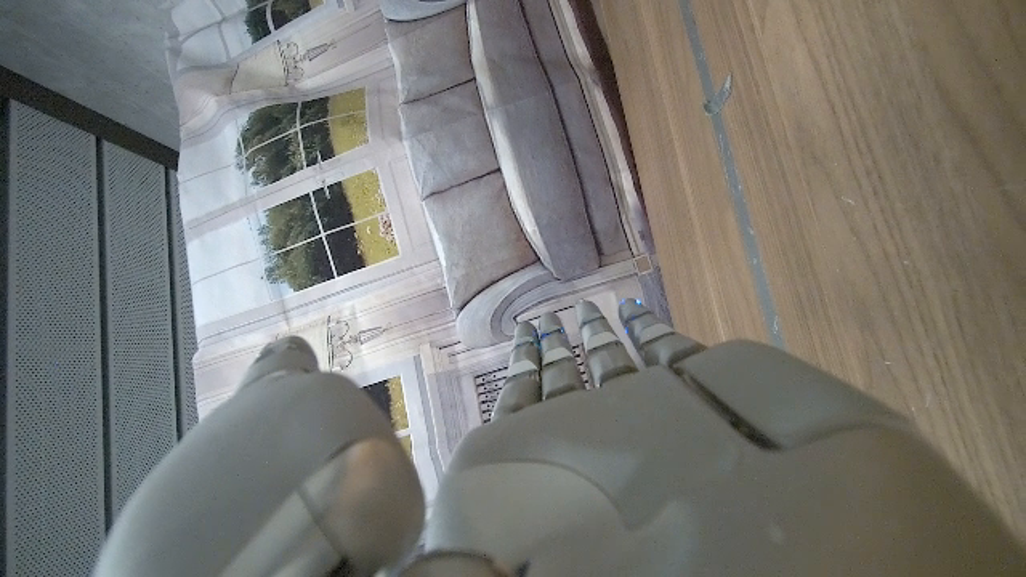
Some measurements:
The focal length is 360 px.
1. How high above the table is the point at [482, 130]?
~23.0 centimetres
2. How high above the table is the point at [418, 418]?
~41.3 centimetres
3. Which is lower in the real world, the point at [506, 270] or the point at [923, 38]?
the point at [923, 38]
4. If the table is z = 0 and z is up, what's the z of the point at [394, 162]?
~39.1 centimetres
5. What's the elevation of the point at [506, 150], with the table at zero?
~19.6 centimetres
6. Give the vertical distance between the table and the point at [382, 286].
~45.5 centimetres
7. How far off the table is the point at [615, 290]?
~6.9 centimetres
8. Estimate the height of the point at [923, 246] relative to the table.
~0.0 centimetres
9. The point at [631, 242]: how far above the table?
~2.9 centimetres
